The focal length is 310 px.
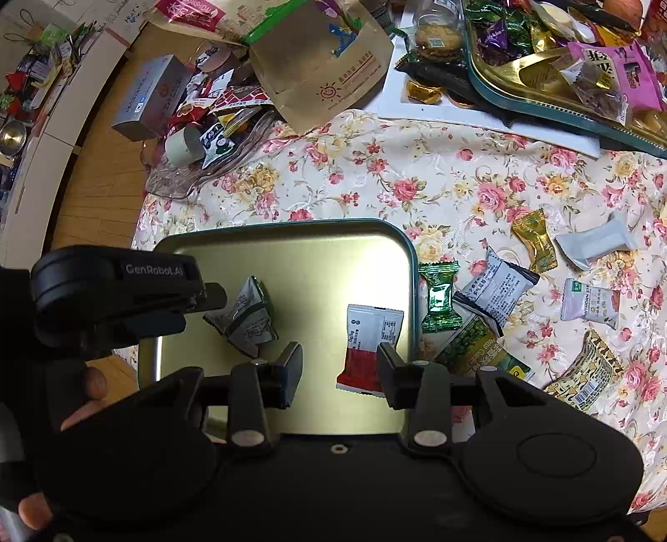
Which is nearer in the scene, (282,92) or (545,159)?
(545,159)

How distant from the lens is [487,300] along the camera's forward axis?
0.217 meters

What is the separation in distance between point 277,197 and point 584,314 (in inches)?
12.24

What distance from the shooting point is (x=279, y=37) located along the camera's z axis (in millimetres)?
219

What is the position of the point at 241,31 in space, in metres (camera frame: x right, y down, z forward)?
(-0.088, -0.213, 0.200)

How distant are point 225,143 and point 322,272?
18.8 centimetres

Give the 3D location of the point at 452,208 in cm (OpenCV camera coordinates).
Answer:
(9.7, -5.7, 25.4)

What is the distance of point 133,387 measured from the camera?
2.432ft

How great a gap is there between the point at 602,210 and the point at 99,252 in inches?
14.03

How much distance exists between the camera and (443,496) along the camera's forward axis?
40 mm

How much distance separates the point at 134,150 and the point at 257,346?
109.5 centimetres

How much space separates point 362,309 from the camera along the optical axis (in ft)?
0.856

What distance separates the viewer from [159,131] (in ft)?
1.145

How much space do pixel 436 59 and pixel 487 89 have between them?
0.250 feet

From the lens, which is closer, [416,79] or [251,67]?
[416,79]

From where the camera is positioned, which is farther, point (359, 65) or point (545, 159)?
point (359, 65)

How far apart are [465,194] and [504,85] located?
10.6 centimetres

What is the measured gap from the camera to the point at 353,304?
0.265 m

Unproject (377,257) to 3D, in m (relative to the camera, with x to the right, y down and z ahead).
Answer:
(0.031, -0.014, 0.267)

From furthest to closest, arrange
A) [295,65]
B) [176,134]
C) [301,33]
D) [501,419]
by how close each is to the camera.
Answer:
[176,134] → [295,65] → [301,33] → [501,419]

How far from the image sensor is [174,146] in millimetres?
309

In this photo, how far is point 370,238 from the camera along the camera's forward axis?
27.0 cm

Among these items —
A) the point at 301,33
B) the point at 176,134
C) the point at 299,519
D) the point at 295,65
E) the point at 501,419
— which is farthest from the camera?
the point at 176,134
